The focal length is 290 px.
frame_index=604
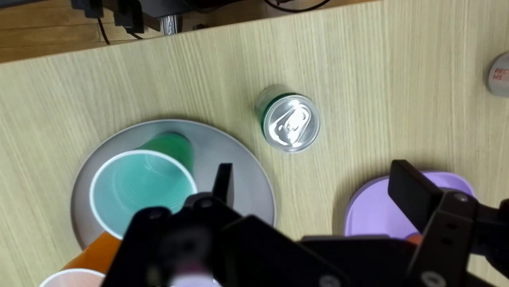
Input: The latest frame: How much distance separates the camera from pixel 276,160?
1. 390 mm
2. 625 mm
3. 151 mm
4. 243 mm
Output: 1. 390 mm
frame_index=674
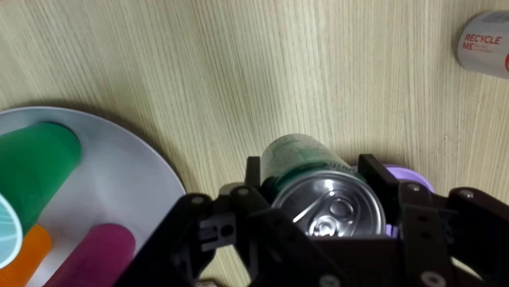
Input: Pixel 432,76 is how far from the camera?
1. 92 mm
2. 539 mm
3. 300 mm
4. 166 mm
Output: 3. 300 mm
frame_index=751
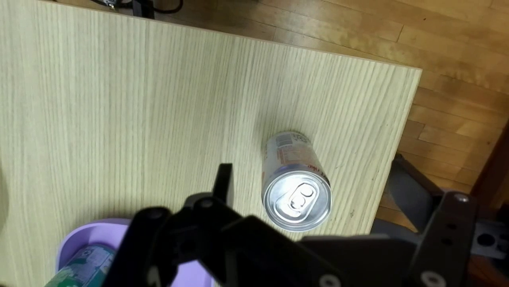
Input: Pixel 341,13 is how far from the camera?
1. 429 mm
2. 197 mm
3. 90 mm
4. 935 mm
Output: 4. 935 mm
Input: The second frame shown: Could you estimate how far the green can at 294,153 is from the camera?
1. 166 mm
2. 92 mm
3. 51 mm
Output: 1. 166 mm
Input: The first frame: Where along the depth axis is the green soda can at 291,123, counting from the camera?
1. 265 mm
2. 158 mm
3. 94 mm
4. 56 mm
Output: 1. 265 mm
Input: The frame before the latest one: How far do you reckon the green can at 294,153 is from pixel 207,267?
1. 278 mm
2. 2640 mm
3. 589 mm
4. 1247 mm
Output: 1. 278 mm
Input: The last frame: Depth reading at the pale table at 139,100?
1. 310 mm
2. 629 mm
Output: 1. 310 mm
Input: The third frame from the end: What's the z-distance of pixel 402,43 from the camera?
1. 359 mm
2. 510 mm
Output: 1. 359 mm
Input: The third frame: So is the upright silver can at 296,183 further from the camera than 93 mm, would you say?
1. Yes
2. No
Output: 1. Yes
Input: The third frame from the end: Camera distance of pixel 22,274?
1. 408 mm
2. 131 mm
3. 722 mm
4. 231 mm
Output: 1. 408 mm
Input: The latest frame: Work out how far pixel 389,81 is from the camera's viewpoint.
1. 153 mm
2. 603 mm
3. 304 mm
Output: 3. 304 mm
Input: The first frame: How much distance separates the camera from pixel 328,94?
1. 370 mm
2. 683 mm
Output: 1. 370 mm
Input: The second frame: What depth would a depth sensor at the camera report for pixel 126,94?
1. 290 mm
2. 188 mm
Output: 1. 290 mm
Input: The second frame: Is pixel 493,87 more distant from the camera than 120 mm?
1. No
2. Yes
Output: 2. Yes
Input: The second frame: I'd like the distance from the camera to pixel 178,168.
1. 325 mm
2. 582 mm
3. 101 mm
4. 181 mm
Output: 1. 325 mm
